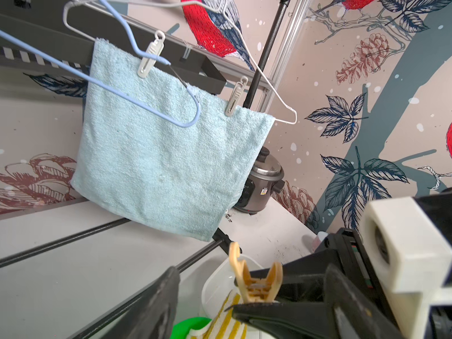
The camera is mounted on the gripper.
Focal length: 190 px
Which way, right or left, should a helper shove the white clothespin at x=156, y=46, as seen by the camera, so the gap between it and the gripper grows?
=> Left.
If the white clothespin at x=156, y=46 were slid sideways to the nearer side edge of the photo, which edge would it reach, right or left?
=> Left.
